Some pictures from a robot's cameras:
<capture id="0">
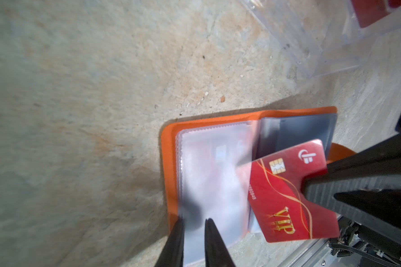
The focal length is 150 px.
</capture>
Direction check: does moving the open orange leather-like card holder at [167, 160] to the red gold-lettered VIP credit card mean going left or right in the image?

right

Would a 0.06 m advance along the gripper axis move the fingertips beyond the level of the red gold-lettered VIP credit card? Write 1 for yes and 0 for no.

1

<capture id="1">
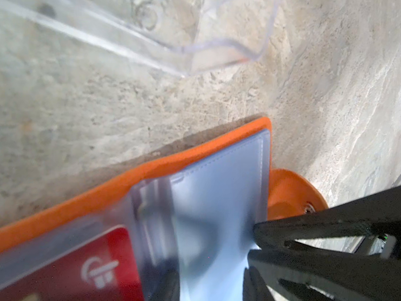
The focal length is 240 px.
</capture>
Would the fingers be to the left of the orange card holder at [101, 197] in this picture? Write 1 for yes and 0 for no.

0

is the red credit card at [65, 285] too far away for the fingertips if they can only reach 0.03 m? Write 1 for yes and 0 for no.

1

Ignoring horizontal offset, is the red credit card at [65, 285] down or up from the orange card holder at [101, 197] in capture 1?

down

